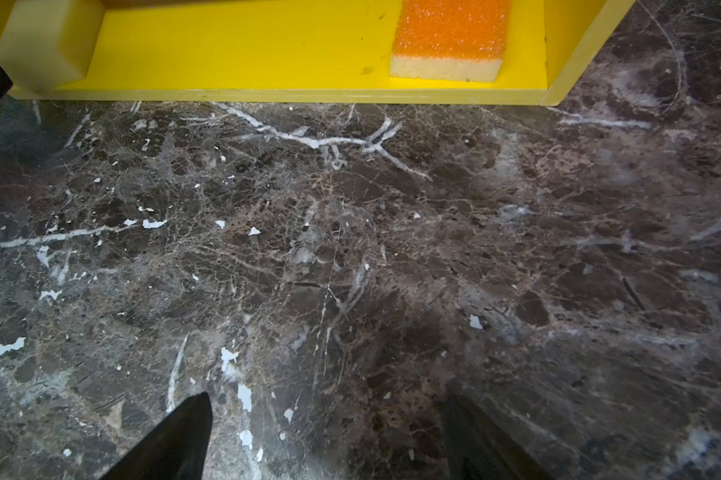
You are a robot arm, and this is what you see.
The gap from the gripper tips to the orange-yellow sponge @ (x=452, y=34) is around 217mm.
In the wrist camera view, aligning the jaws with the yellow sponge @ (x=50, y=34) takes a move of 248mm left and 143mm up.
The forward distance from the fingertips along the gripper's pointing direction to the yellow sponge @ (x=50, y=34) is 252mm.
